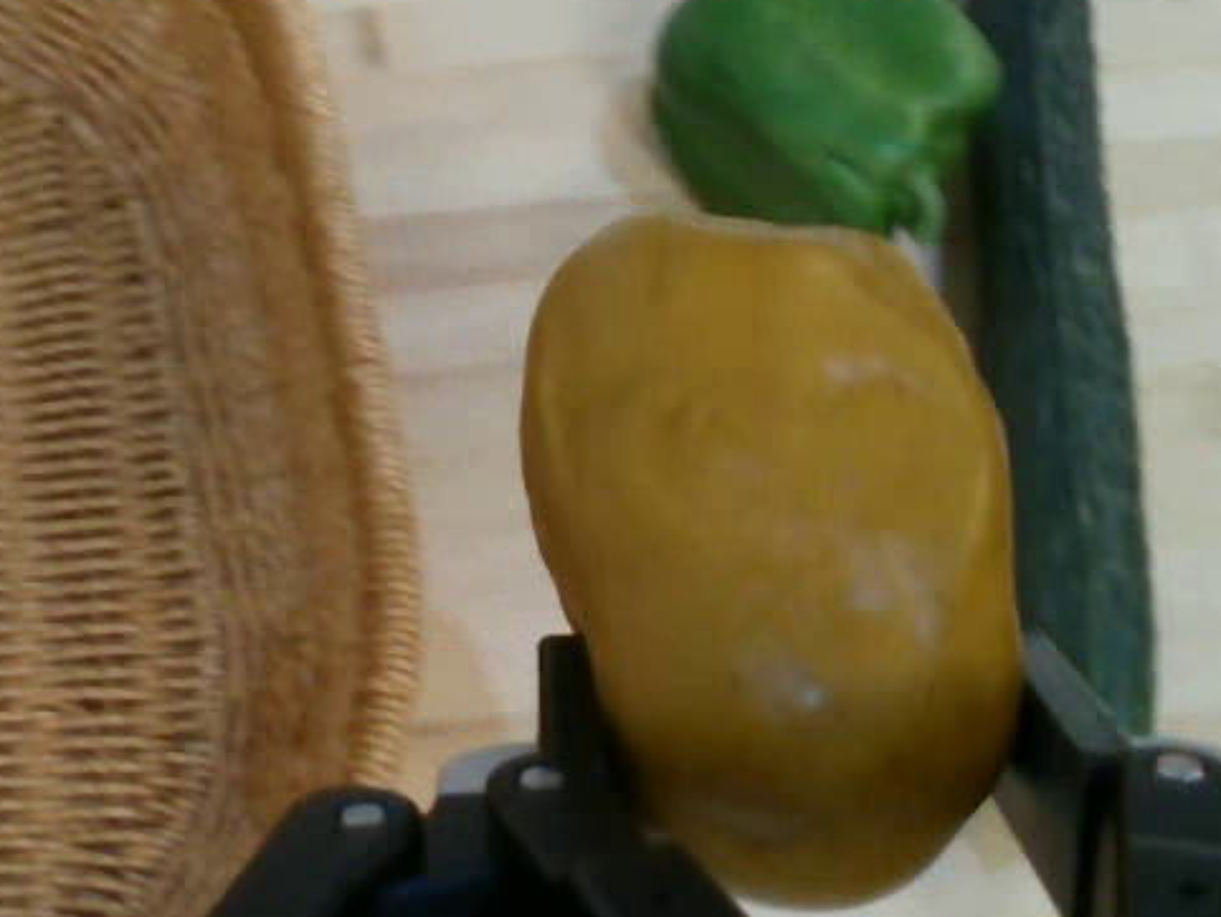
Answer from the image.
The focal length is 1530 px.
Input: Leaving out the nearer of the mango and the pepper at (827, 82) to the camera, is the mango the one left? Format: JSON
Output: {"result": "no"}
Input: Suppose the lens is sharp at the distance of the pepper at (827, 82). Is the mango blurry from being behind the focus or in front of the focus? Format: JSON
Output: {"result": "in front of the focus"}
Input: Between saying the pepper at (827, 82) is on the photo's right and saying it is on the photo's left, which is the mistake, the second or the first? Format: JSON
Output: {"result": "the second"}
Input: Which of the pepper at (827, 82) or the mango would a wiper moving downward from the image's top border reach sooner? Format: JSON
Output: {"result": "the pepper"}
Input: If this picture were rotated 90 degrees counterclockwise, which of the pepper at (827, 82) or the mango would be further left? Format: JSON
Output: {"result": "the pepper"}
